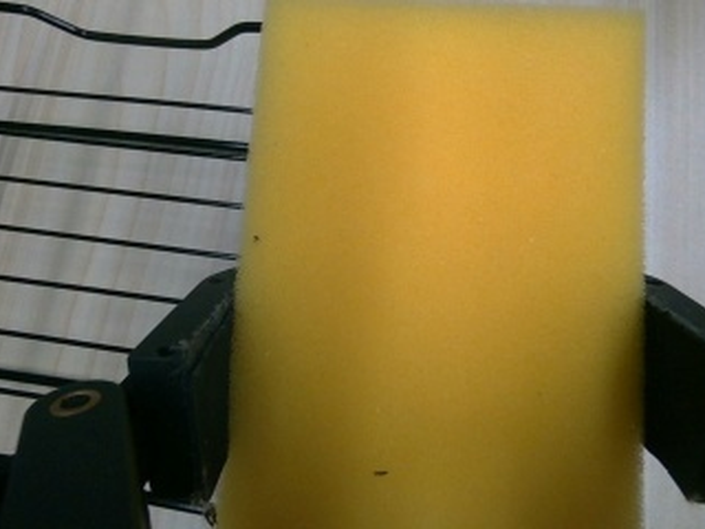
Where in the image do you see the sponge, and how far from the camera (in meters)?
(437,265), 0.075 meters

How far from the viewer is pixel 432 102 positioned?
2.99 inches

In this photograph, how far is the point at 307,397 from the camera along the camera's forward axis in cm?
7.7

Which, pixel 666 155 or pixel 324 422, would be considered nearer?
pixel 324 422

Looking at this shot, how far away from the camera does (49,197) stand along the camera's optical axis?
21.2 centimetres

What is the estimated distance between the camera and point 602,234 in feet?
0.247

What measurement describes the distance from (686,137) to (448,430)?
0.607ft

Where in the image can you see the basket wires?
(73, 221)

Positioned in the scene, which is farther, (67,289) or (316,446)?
(67,289)

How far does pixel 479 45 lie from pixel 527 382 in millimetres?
55

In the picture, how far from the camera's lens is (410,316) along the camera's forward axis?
7.5cm

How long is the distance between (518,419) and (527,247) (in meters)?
0.027

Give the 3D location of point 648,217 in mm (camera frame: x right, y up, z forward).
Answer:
(119, 19, 183)

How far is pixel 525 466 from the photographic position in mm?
74

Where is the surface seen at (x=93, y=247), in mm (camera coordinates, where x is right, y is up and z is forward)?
(-107, 7, 205)

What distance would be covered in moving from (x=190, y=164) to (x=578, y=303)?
6.96 inches

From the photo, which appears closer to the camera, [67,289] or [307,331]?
[307,331]

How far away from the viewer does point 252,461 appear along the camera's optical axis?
7.9 cm

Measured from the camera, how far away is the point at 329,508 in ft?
0.249
